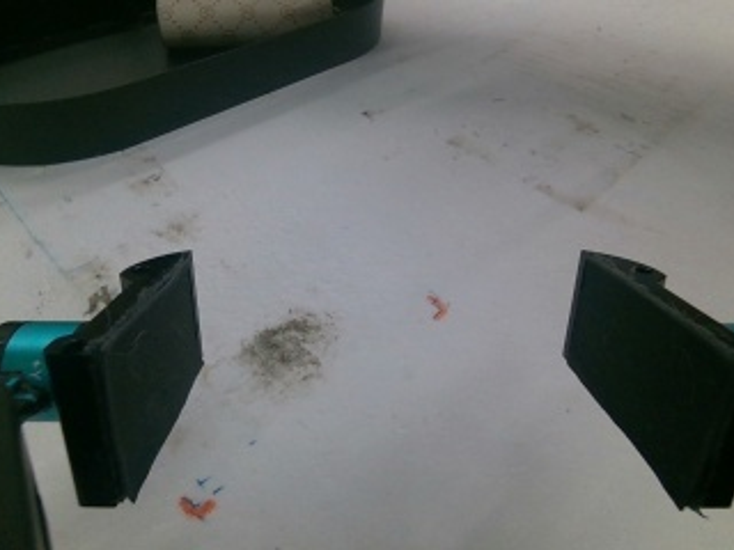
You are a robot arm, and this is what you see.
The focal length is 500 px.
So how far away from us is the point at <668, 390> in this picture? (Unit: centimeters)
7.9 cm.
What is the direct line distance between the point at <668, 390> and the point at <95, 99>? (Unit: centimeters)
23.5 cm.
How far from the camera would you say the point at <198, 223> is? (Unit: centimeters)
20.0 cm.
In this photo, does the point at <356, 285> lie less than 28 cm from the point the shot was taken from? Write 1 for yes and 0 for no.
1
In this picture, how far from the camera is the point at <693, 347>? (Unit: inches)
2.9 in.
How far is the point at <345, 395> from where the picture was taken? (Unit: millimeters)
149 mm.
